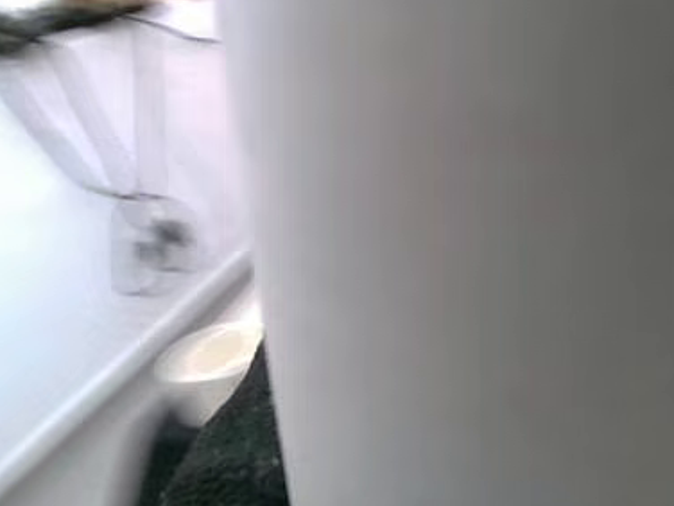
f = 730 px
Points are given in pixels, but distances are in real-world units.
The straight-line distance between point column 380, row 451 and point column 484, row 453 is 1.1 centimeters.
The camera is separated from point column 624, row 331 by 6.4 centimeters.
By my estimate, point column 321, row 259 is 7.2 centimeters from the camera.
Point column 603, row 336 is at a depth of 6.5 centimeters.
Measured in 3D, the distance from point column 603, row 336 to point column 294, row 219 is 3.2 centimeters.
